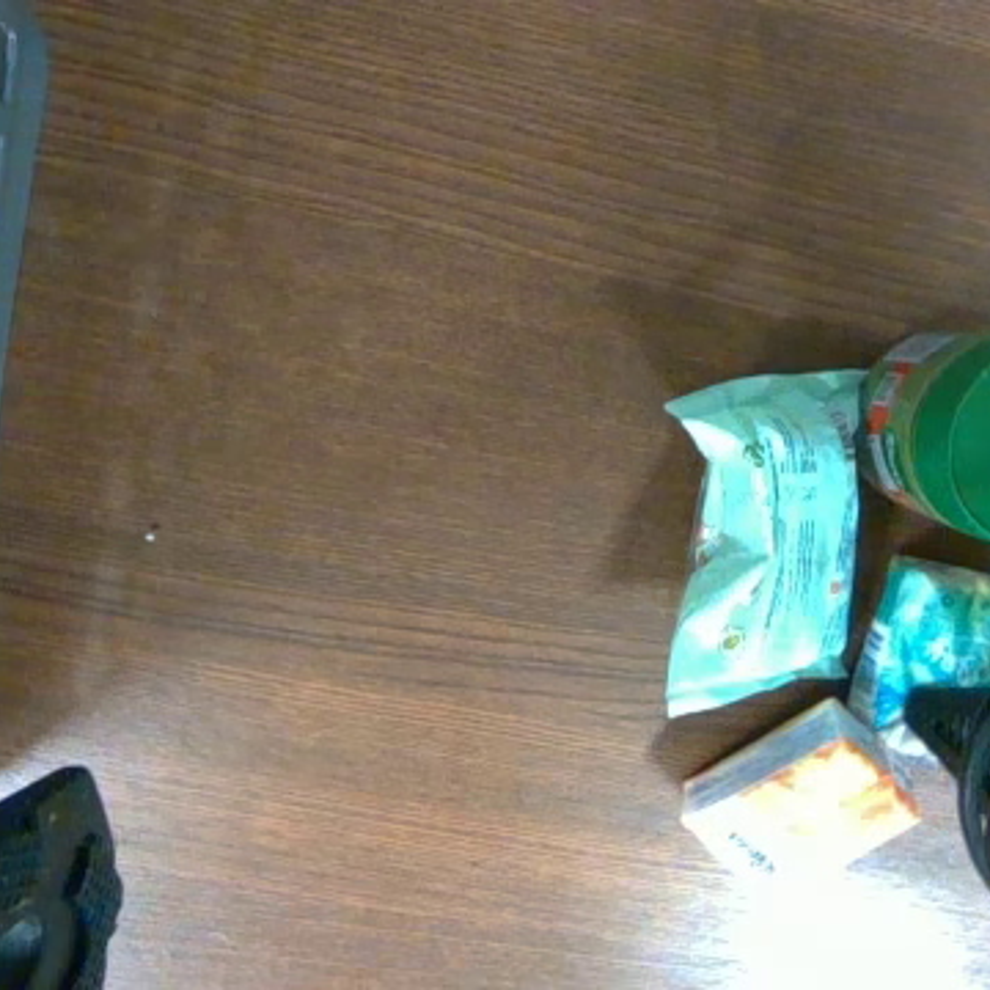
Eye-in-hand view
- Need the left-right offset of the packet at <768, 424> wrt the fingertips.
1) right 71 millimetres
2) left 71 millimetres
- 1)
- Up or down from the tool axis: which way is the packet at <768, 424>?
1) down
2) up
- 1)
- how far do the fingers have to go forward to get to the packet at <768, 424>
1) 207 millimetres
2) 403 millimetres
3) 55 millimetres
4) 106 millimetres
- 1)
